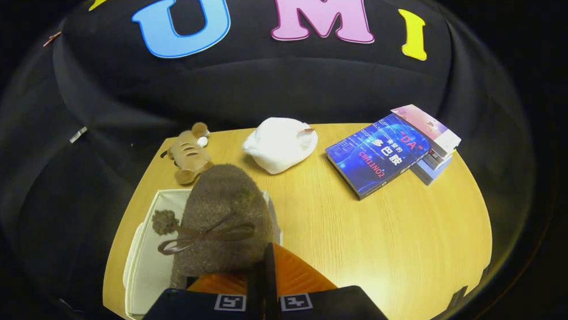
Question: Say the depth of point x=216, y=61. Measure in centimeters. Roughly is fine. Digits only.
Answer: 49

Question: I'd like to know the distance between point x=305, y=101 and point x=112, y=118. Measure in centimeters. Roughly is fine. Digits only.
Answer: 83

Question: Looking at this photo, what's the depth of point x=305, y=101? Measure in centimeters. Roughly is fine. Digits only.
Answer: 64

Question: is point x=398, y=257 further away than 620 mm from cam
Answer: nope

